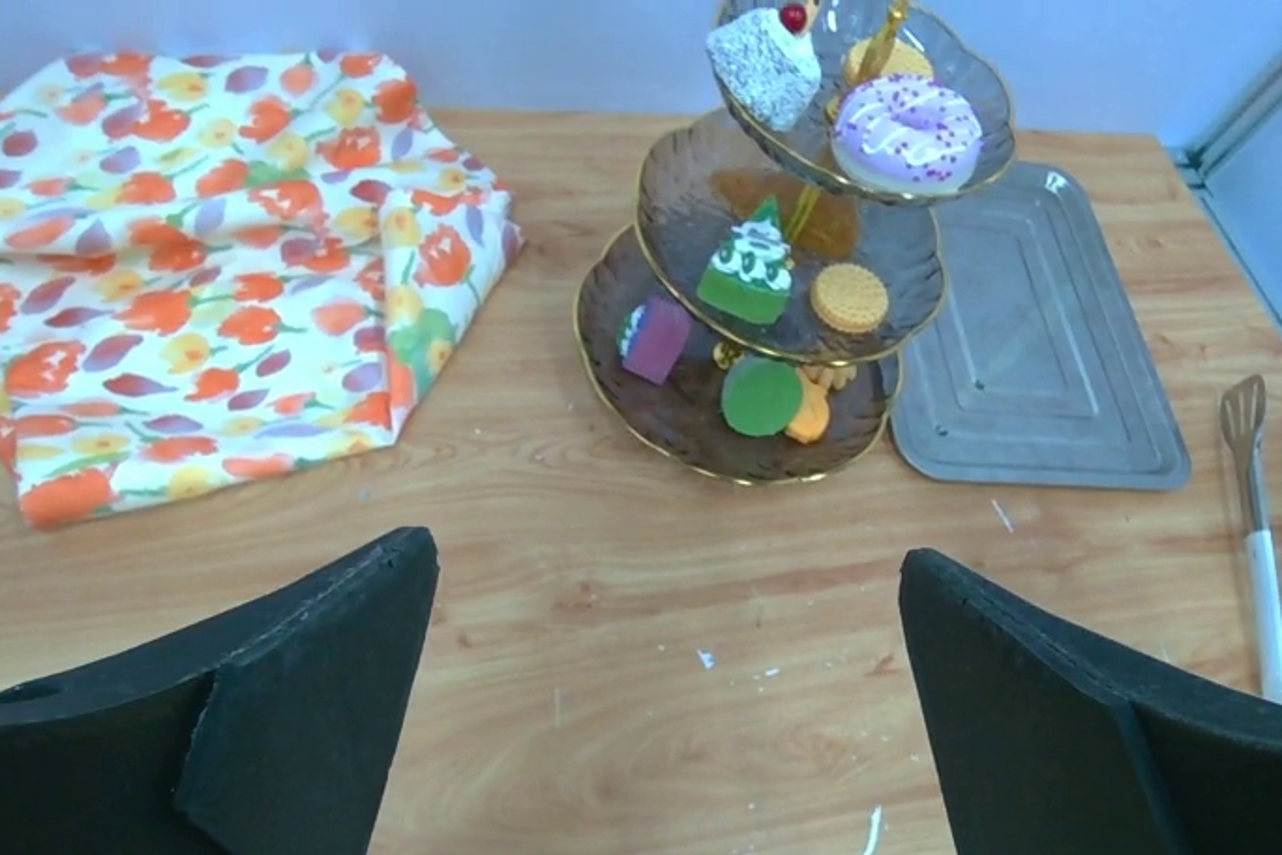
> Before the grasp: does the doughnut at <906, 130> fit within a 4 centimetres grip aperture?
no
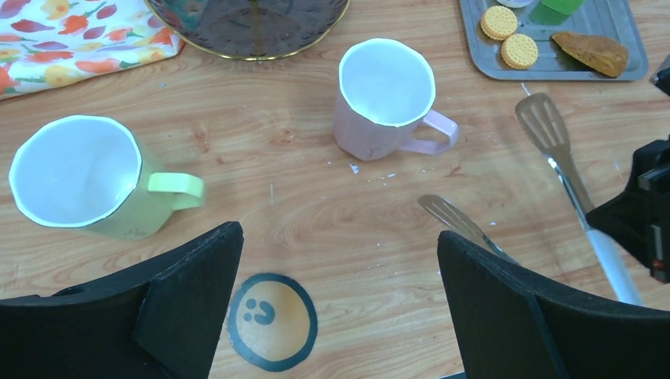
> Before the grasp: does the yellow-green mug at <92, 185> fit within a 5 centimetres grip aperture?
no
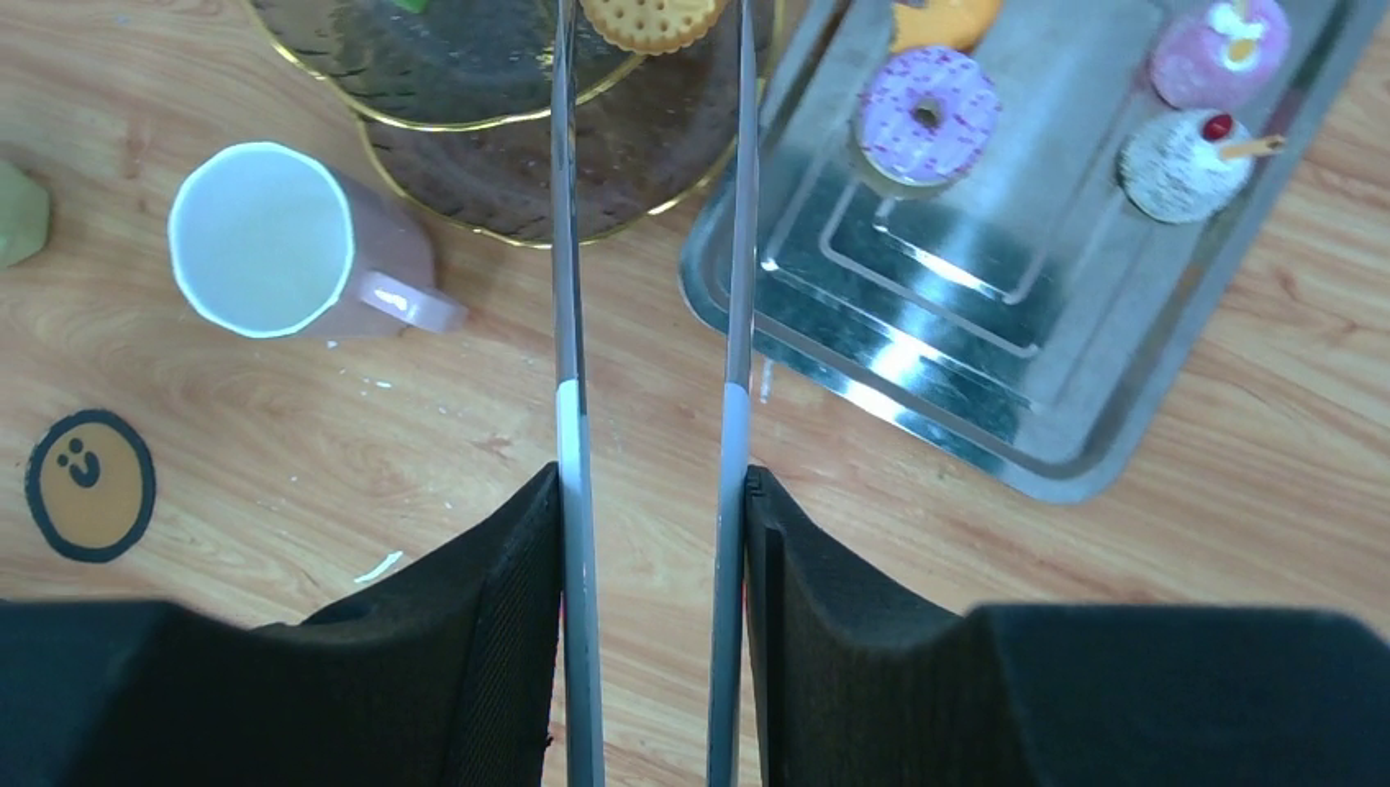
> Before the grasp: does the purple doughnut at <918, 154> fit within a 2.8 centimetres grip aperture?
no
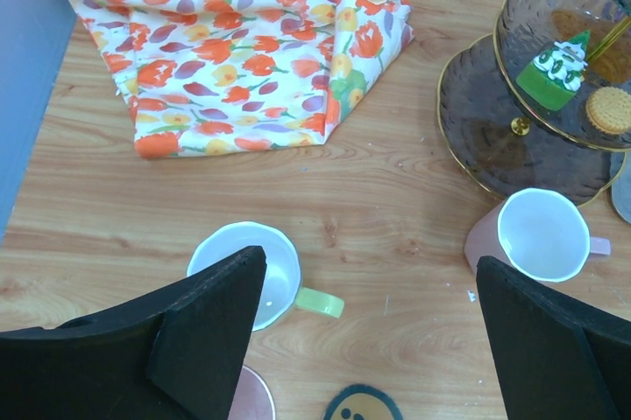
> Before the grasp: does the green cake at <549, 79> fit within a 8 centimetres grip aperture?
yes
